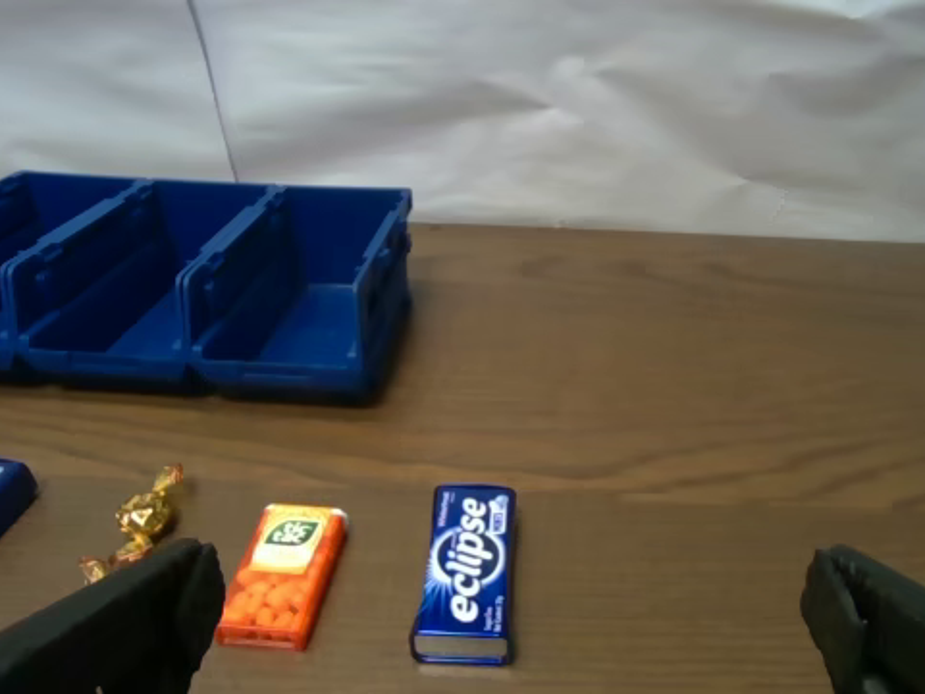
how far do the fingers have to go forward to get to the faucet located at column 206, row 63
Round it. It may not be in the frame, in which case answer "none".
none
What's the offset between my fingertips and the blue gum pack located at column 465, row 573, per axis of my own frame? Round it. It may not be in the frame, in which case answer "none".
Left 0.02 m, down 0.13 m, forward 0.11 m.
